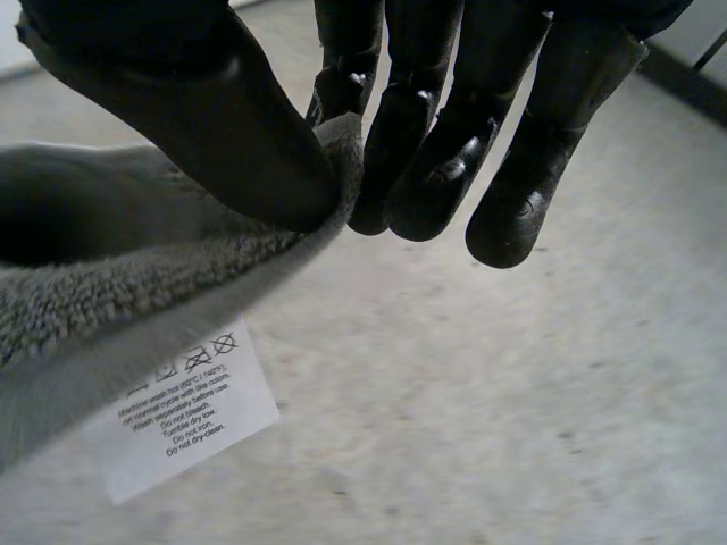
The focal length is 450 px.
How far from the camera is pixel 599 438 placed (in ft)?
2.006

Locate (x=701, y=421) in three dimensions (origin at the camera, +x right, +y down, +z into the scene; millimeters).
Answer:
(504, 226, 653)

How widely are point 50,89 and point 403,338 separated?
748 mm

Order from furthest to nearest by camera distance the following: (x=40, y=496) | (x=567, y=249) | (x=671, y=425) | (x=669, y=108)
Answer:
(x=669, y=108) → (x=567, y=249) → (x=671, y=425) → (x=40, y=496)

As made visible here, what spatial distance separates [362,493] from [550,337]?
366 millimetres

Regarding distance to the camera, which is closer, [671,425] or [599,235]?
[671,425]

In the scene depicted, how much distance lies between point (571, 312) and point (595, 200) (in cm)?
28.1

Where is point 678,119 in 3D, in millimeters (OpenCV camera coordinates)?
(772, -361, 1072)

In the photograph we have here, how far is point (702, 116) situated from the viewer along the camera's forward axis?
1097mm

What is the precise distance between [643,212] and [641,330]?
281mm

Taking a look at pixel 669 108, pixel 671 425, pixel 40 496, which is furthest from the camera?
pixel 669 108

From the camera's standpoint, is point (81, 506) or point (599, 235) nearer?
point (81, 506)

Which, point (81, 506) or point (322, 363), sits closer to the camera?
point (81, 506)

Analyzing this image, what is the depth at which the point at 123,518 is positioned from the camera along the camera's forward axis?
0.476 metres

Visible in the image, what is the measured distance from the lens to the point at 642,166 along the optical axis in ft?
3.132

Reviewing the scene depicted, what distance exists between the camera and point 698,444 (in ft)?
2.074

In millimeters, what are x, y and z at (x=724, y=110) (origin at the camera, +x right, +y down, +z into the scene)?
(883, -383, 1074)

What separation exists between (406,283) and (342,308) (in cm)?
11.0

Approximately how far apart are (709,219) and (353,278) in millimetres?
760

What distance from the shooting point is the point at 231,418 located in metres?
0.548

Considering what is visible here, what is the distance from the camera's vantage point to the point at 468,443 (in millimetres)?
576

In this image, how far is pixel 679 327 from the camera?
0.741 m

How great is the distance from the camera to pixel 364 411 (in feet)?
1.898
